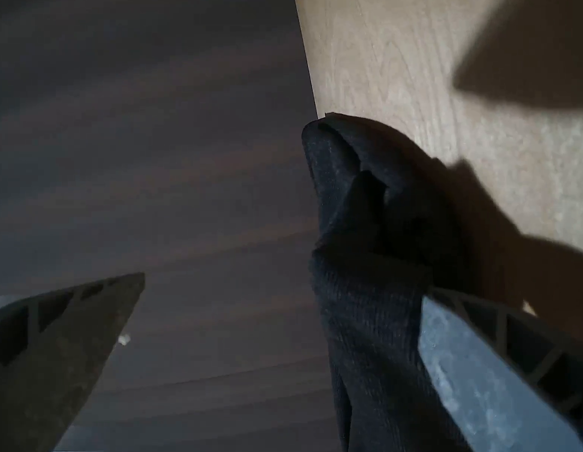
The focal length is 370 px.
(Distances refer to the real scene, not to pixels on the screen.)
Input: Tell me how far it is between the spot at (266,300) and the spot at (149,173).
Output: That's roughly 51.1 cm.
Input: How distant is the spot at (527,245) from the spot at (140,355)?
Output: Close to 128.9 cm.
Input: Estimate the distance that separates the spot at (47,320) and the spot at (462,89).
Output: roughly 12.9 cm
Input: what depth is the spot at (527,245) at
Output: Approximately 9.9 cm.
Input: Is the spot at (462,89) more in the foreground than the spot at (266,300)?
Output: yep
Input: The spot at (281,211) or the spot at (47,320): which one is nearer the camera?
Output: The spot at (47,320), I think.
